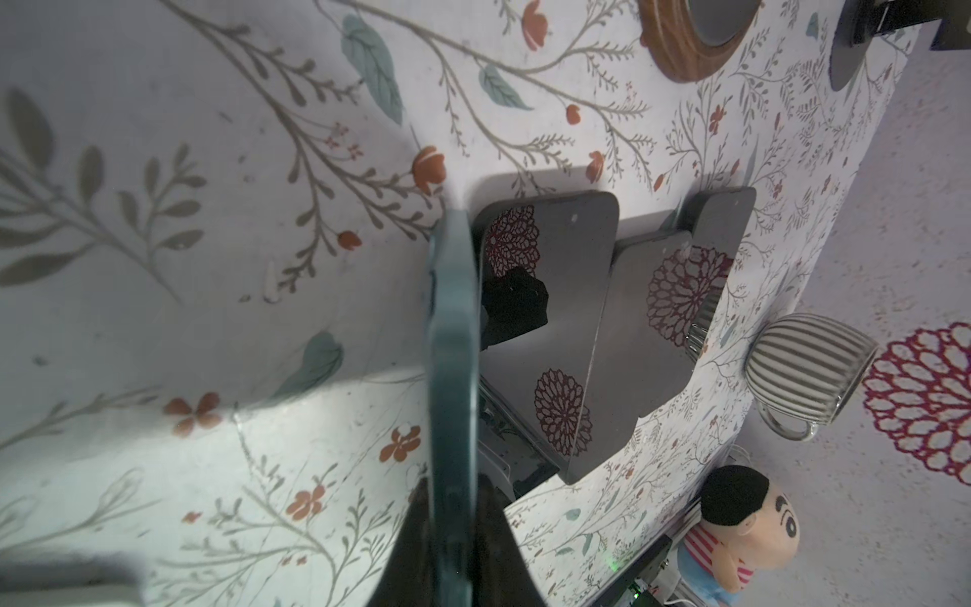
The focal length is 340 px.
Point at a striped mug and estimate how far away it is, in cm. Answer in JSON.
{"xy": [810, 357], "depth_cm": 32.4}
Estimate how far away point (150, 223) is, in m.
0.07
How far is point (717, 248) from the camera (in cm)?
21.1
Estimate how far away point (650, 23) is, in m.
0.13
